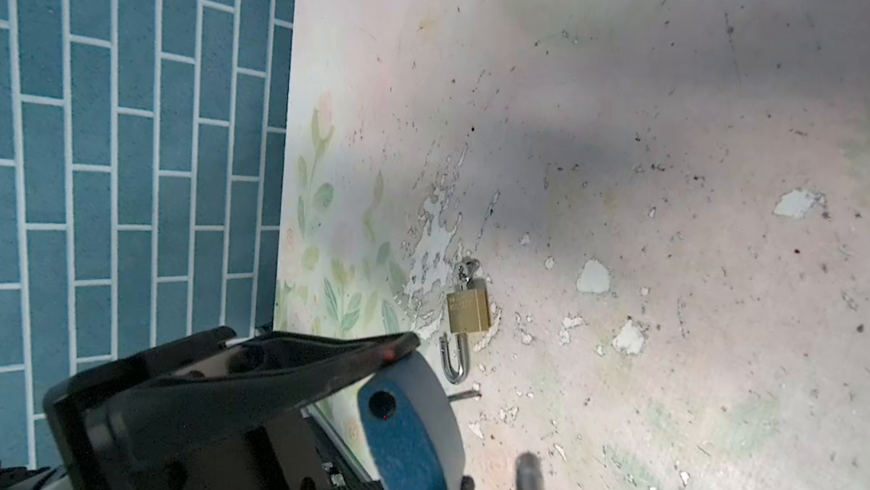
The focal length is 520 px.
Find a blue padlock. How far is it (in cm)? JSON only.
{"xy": [412, 430], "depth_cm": 13.4}
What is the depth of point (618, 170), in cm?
26.3
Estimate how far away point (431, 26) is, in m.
0.387
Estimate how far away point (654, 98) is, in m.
0.247
